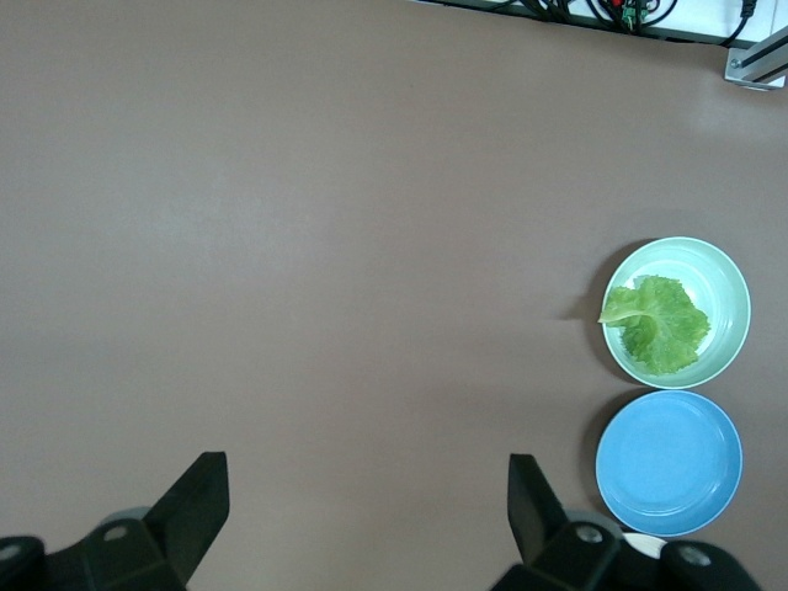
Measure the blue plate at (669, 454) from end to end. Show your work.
Actual size ≈ 19.9 cm
Endpoints: (596, 463), (741, 463)
Size in the image = 741 - 596 = 145 px
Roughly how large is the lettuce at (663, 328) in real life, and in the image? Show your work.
Actual size ≈ 13.5 cm
Endpoints: (626, 287), (694, 361)
Size in the image = √((694 - 626)² + (361 - 287)²) = 100 px
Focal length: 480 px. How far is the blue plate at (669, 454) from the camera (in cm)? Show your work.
Distance from the camera = focal length · actual size / size in the image = 480 · 19.9 / 145 = 65.9 cm
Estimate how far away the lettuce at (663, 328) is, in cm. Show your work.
Distance from the camera = focal length · actual size / size in the image = 480 · 13.5 / 100 = 64.8 cm
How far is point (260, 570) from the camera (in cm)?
64.0
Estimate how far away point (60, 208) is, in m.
0.604
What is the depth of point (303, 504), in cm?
63.7
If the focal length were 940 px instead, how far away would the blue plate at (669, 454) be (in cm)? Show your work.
Distance from the camera = focal length · actual size / size in the image = 940 · 19.9 / 145 = 129.0 cm
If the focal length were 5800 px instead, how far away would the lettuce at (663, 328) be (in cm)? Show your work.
Distance from the camera = focal length · actual size / size in the image = 5800 · 13.5 / 100 = 783.0 cm
